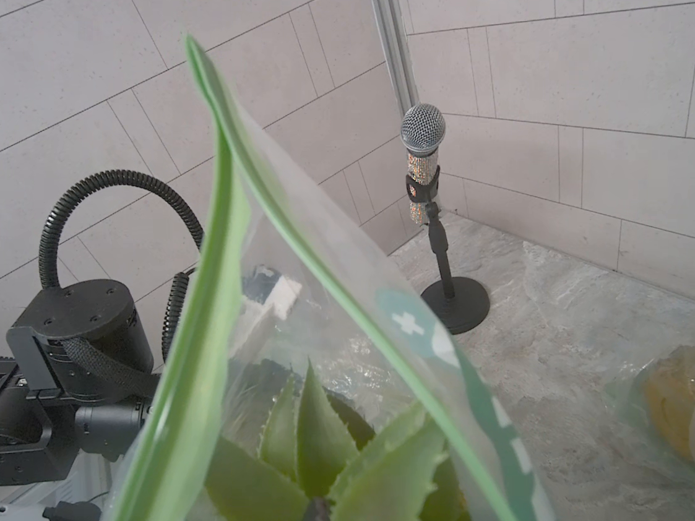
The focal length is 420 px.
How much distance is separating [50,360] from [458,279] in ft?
1.905

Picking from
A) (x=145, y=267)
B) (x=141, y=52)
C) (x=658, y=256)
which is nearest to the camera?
(x=658, y=256)

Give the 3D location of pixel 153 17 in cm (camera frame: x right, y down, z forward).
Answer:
(-27.4, -32.0, 60.5)

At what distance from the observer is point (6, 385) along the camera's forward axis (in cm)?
29.8

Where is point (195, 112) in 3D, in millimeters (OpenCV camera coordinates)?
(-241, -217, 671)

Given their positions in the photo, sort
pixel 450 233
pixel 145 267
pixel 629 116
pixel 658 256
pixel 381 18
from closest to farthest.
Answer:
1. pixel 629 116
2. pixel 658 256
3. pixel 145 267
4. pixel 381 18
5. pixel 450 233

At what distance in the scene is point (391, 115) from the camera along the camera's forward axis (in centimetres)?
85.0

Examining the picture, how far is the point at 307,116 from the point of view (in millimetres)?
766

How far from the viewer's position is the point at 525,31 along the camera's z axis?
57.7cm

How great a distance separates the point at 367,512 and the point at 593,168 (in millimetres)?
643

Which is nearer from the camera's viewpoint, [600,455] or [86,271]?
[600,455]

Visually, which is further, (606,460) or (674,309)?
(674,309)

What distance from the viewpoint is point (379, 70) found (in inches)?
31.66

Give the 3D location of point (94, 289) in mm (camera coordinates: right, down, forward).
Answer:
(-178, 20, 295)

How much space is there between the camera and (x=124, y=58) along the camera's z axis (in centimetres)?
60.4

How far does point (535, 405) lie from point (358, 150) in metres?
0.541

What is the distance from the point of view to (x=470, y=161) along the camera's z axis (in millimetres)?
802

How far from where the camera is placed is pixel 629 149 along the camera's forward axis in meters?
0.537

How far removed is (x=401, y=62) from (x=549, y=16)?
30.9cm

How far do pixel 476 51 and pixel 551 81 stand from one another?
13.6 cm

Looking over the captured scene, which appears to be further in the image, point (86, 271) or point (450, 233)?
point (450, 233)

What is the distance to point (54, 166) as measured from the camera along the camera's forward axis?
602mm

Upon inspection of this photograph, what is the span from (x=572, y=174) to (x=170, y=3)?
24.86 inches
